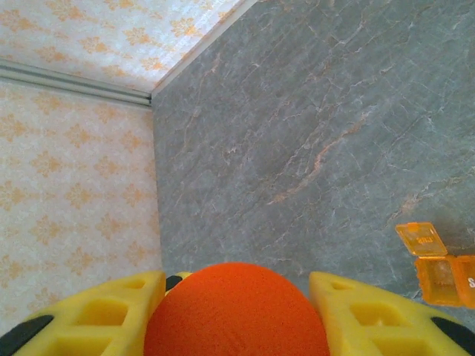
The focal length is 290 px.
### Is the x-value of the orange lid open larger than that of the orange-red cap at 236,312 in the image? Return JSON.
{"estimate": "yes"}

### Loading items starting from the right side of the image, is the orange lid open loaded before or after the orange-red cap at 236,312? Return JSON.
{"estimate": "before"}

### If the gripper always grabs whichever remaining object is closest to the camera, would it grab the orange lid open earlier than the orange-red cap at 236,312? Return JSON.
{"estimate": "no"}

